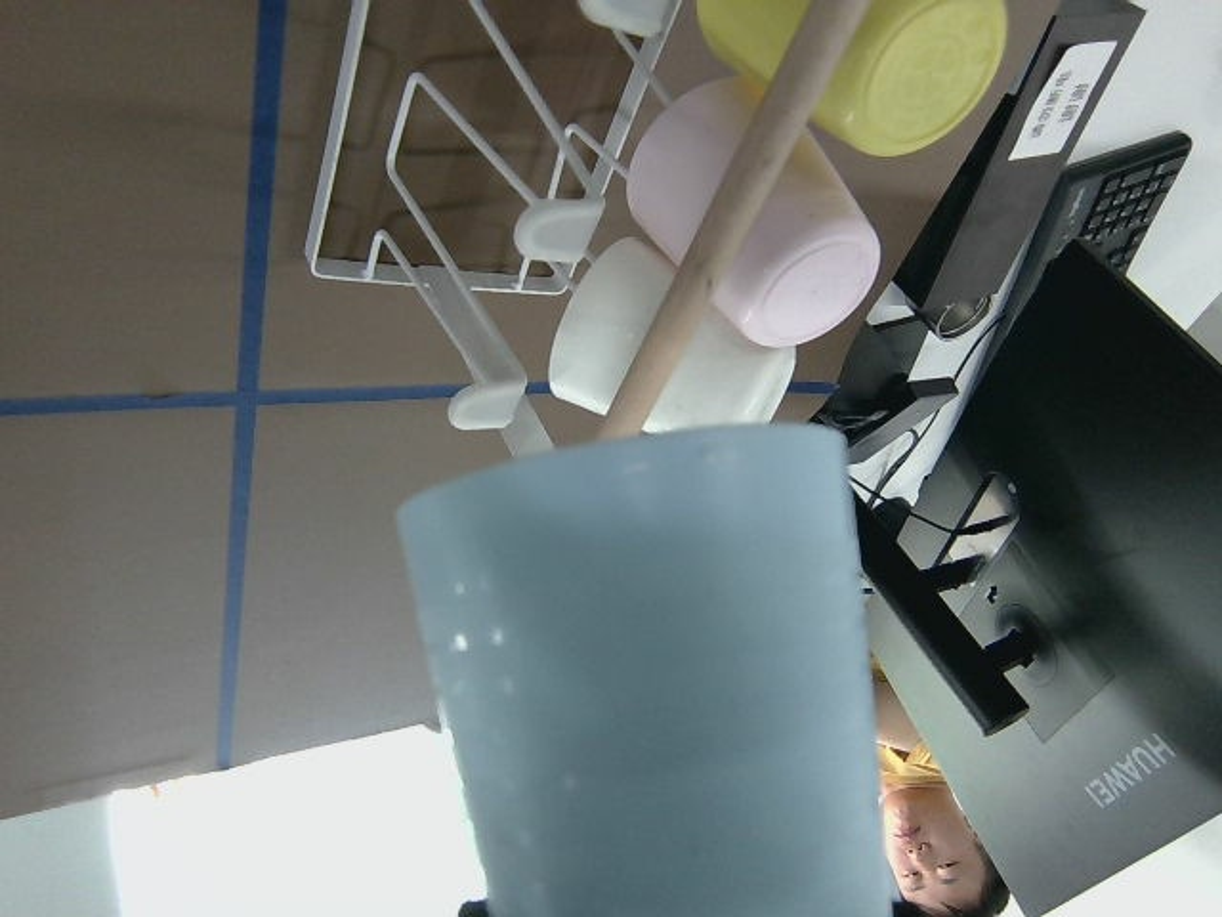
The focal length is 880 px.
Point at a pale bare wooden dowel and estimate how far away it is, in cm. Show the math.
Location: (663, 339)
Edges: (708, 207), (749, 228)
Apparent size = √((749 − 708)² + (228 − 207)²) = 46 px
Actual size ≈ 1.3 cm
Distance = focal length × actual size ÷ apparent size = 880 × 1.3 ÷ 46 = 24.9 cm
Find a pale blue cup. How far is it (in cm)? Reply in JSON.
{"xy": [642, 616], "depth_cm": 10.1}
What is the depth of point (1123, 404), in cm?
57.0
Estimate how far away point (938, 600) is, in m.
0.698
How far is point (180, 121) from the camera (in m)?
0.337
